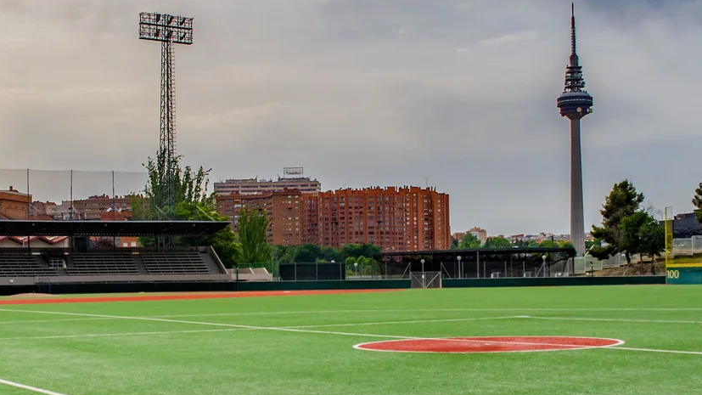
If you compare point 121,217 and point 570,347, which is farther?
point 121,217

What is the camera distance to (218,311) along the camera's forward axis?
2874 centimetres

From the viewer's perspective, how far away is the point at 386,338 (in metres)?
16.2

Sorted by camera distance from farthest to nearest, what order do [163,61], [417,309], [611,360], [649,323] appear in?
1. [163,61]
2. [417,309]
3. [649,323]
4. [611,360]

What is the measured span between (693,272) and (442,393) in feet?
171

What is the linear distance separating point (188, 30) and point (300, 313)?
4285 centimetres

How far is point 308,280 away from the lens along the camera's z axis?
197 ft

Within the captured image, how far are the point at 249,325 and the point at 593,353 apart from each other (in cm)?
951

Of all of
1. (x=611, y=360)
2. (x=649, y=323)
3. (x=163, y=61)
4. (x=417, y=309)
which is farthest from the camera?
(x=163, y=61)

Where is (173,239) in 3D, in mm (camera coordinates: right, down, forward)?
(-13373, 3197, 67422)

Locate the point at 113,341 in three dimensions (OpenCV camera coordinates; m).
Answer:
(-4.36, 2.64, 16.23)

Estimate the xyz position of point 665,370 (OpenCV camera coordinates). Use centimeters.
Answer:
(373, 207, 1068)

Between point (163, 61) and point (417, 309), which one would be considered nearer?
point (417, 309)

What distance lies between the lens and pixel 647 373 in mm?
10463

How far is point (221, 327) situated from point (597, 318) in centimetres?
906

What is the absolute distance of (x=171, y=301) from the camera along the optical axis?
40.3 meters

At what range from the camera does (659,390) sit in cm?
905

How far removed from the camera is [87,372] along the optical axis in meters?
11.3

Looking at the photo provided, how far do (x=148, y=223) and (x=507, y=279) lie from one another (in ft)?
82.4

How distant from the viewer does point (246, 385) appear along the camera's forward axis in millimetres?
9860

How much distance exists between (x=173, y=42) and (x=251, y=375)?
185 ft

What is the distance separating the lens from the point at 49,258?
198 feet

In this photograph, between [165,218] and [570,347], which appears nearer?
[570,347]
